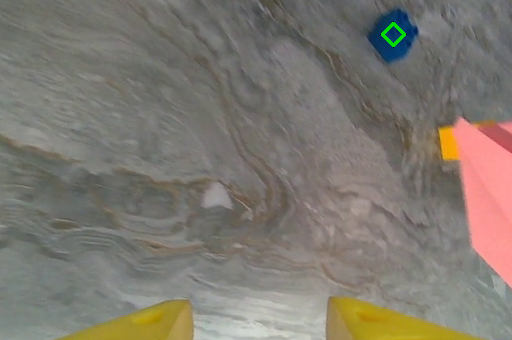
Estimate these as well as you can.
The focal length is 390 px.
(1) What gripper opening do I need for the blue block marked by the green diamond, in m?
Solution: 0.037
